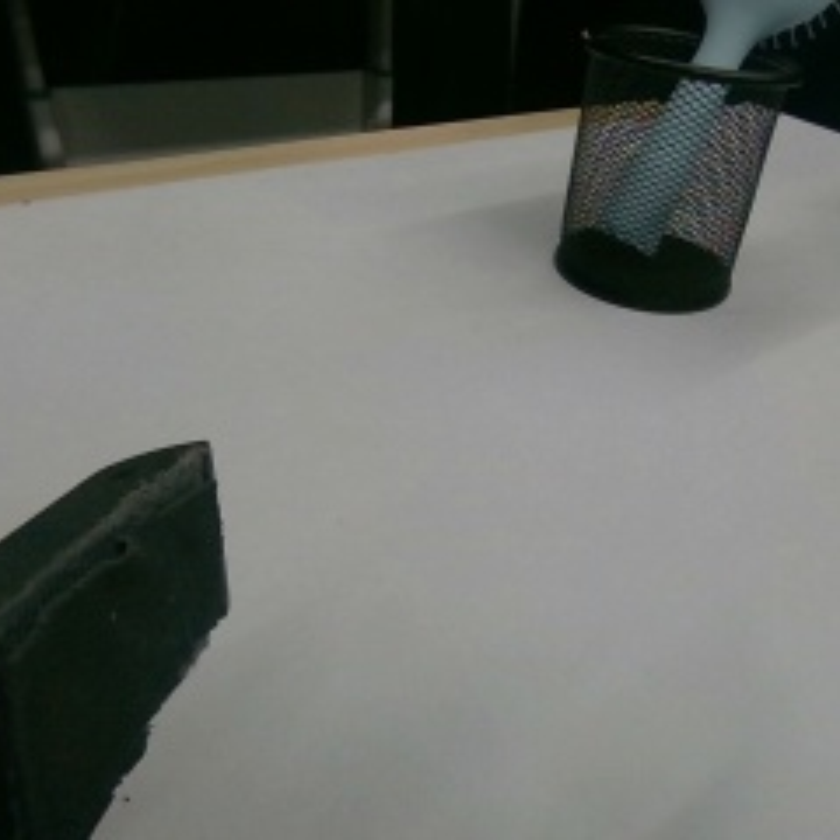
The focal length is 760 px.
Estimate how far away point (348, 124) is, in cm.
191.6
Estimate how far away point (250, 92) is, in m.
1.719
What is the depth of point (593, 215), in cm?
32.6
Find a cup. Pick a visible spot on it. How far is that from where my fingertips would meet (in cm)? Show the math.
Where the fingertips would meet: at (589, 470), depth ≈ 11.4 cm
Cup: at (677, 124), depth ≈ 28.7 cm
Ahead = object depth - fingertip depth = 28.7 - 11.4 = 17.3 cm
Right of the fingertips ≈ 4.8 cm
Down from the fingertips ≈ -12.0 cm
Distance = √(ahead² + right² + down²) = √(17.3² + 4.8² + (-12.0)²) = 21.6 cm
